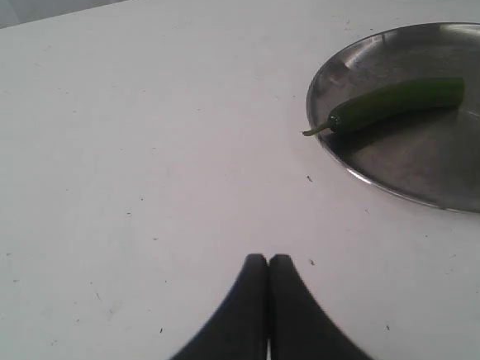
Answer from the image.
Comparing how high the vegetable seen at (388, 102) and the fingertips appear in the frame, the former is higher.
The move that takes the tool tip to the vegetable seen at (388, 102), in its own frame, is 103 mm to the right, 10 mm up and 238 mm forward.
